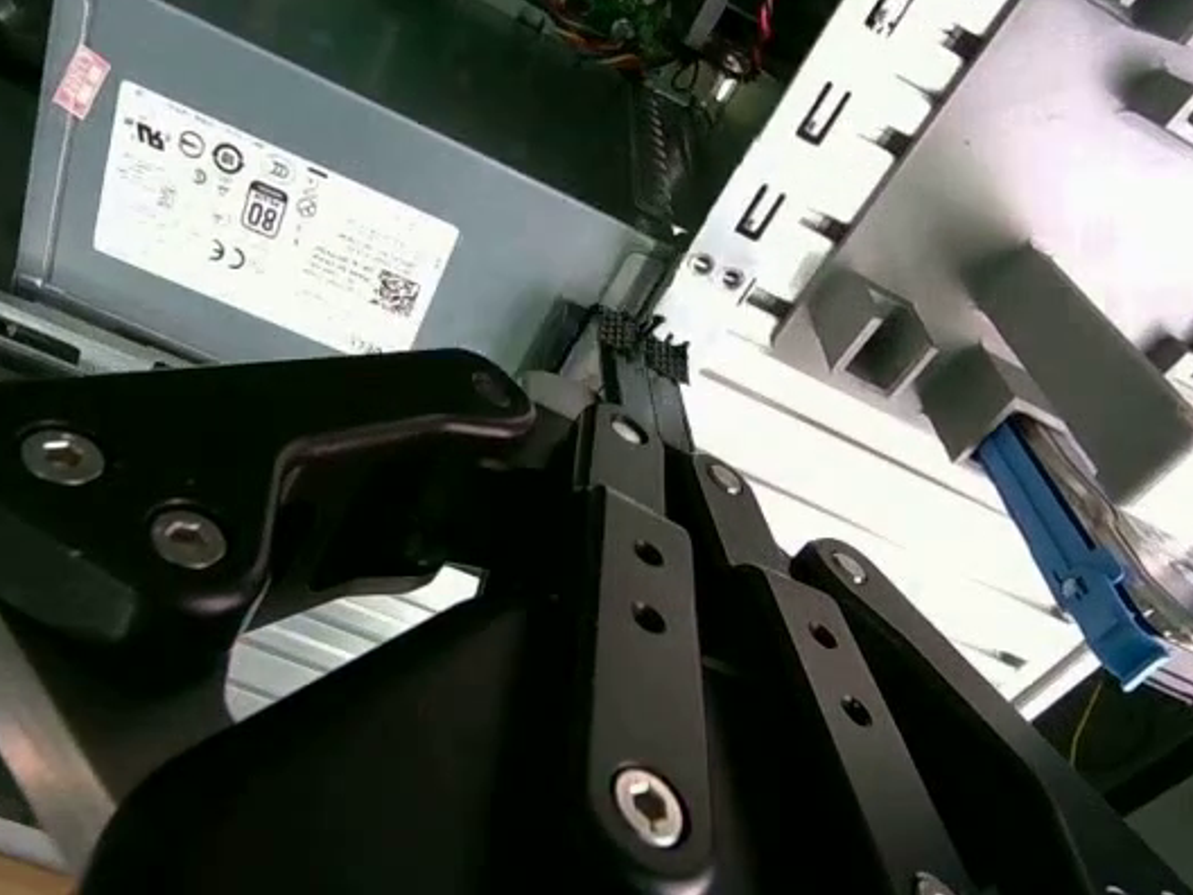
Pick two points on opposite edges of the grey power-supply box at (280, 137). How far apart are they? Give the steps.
Real size ≈ 14.3 cm
Edge pixels: (40, 132), (630, 146)
Apparent size = √((630 − 40)² + (146 − 132)²) = 590 px
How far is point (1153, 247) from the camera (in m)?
0.349
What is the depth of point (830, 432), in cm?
41.3
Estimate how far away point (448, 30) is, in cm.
25.9
